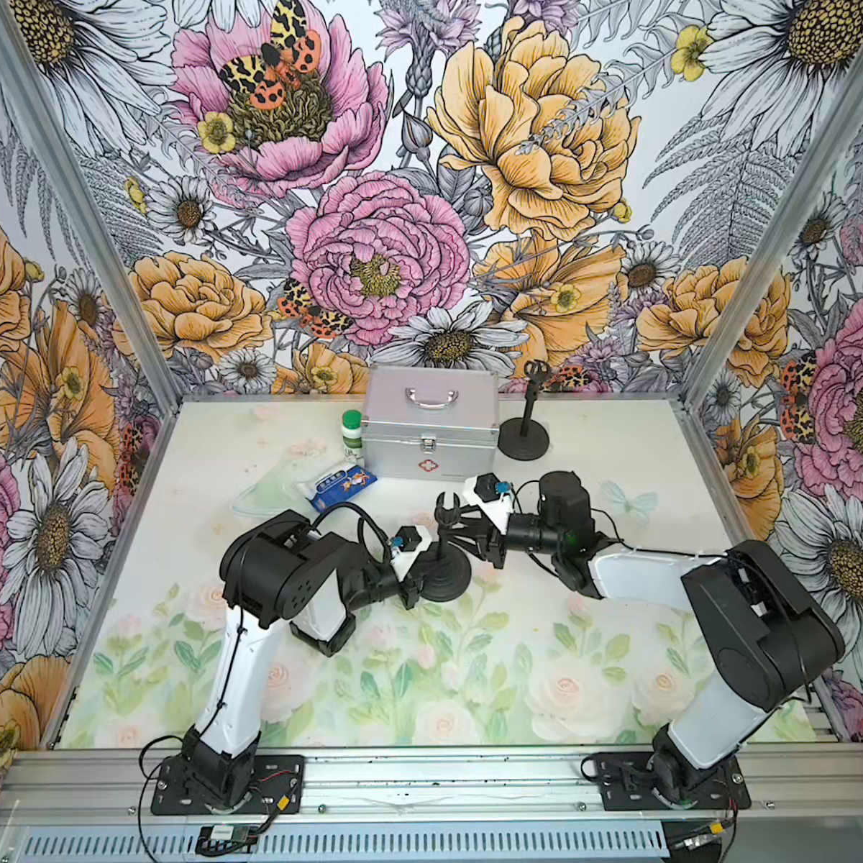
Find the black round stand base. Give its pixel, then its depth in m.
(510, 438), 1.157 m
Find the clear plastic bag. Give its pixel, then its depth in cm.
(284, 490), 107.6 cm
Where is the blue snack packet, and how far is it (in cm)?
(336, 490), 105.1 cm
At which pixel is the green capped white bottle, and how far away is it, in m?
(350, 426), 1.056 m
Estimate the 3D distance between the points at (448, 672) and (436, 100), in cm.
87.6
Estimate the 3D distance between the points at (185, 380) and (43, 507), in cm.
47.5
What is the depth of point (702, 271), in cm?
103.5
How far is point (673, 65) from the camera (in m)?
0.79
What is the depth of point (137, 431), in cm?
113.8
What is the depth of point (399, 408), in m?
1.01
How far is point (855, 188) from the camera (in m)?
0.82
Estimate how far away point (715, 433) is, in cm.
119.7
